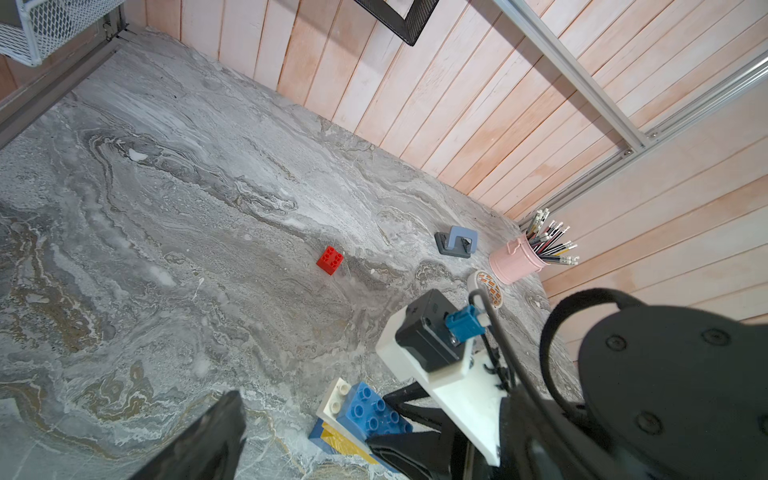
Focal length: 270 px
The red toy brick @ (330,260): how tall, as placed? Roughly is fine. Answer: 1 in.
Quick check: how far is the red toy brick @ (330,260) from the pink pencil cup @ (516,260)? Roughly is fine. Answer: 19 in.
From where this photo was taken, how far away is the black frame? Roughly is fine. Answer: 17 in.
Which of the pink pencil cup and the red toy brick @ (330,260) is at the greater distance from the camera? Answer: The pink pencil cup.
